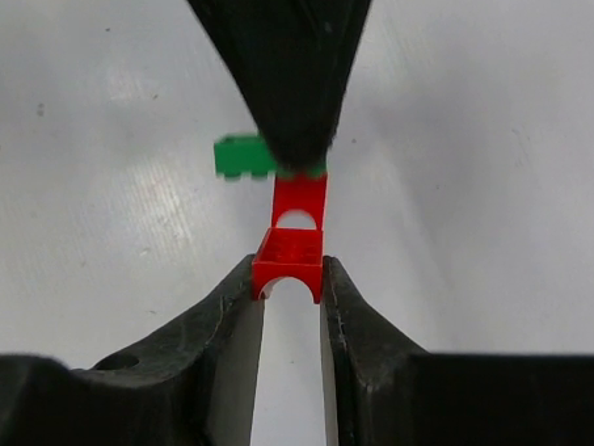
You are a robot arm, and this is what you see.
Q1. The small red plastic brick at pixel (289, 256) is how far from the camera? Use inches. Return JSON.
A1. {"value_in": 5.3}

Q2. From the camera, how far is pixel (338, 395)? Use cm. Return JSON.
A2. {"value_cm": 3.3}

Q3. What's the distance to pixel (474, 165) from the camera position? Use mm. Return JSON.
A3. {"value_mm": 345}

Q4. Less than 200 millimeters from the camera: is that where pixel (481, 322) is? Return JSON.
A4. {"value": false}

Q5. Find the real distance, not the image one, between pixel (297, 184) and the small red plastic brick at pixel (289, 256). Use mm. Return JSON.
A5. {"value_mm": 27}

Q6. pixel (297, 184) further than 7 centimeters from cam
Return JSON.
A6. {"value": true}

